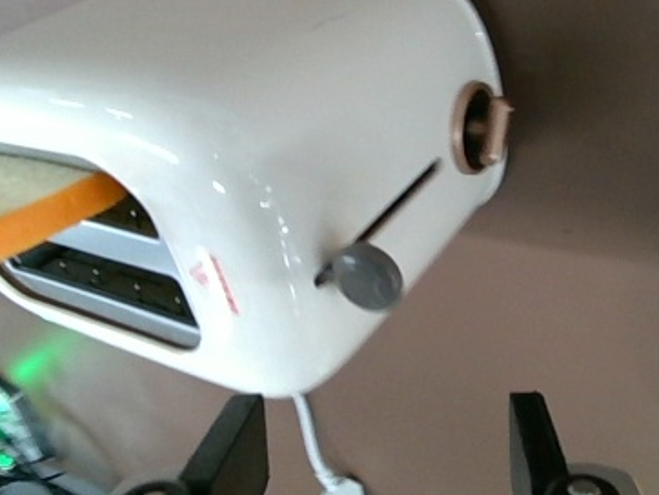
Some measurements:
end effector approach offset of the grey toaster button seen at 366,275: 2.3 in.
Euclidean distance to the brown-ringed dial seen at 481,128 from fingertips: 6.0 in.
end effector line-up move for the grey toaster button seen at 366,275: 0.5 in to the left, then 0.5 in up.
